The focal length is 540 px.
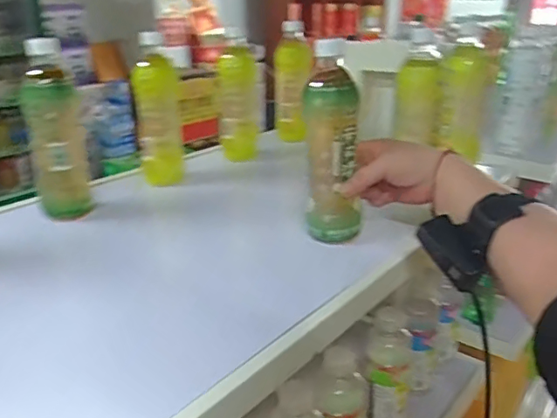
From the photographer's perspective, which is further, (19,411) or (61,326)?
(61,326)

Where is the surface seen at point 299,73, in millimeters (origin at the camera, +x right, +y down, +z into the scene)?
(41, -269, 1067)

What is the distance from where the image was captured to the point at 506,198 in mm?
497

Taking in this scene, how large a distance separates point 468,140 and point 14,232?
2.501 ft

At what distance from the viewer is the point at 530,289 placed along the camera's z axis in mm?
464

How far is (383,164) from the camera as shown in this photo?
589 millimetres

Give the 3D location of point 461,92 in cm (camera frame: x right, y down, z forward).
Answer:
(29.7, -18.9, 86.8)

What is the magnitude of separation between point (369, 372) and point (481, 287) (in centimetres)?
38.0

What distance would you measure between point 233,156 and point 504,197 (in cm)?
56.3

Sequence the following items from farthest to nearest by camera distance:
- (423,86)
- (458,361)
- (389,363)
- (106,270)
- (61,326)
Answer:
(458,361)
(389,363)
(423,86)
(106,270)
(61,326)

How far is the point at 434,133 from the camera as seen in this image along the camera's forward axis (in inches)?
29.10

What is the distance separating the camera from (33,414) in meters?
0.510

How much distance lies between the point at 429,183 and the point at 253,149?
17.61 inches

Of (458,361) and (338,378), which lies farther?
(458,361)

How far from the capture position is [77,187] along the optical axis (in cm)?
69.9

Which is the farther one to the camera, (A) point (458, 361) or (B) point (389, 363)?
(A) point (458, 361)

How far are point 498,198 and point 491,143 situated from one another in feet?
1.854

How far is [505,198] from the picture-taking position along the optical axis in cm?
49.7

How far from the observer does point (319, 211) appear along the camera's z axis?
61.0 cm

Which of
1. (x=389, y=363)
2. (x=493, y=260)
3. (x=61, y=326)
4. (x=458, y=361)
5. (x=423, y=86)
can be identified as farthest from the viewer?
(x=458, y=361)

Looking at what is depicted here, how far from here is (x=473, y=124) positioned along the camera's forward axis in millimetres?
954

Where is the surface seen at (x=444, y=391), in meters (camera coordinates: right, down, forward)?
(0.296, 0.324, 0.953)

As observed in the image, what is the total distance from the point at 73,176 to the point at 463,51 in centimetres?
67.2
